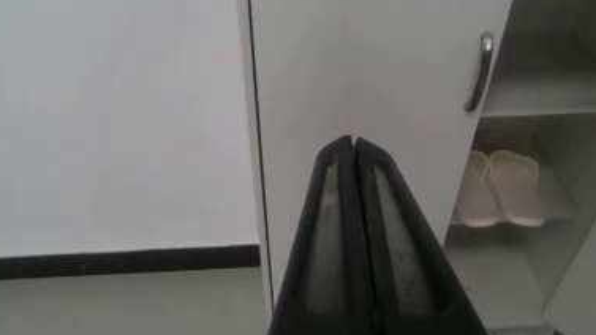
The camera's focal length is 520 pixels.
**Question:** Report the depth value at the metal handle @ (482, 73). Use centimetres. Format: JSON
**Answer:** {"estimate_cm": 55.8}

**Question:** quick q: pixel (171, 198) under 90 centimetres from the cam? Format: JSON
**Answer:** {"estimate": false}

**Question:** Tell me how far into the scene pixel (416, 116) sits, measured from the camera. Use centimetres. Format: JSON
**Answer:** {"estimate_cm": 60.4}

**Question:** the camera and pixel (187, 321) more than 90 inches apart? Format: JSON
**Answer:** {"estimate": false}

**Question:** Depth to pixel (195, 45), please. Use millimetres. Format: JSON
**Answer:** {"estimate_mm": 863}

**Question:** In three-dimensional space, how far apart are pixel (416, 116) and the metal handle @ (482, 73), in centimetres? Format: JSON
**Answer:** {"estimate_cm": 8.8}

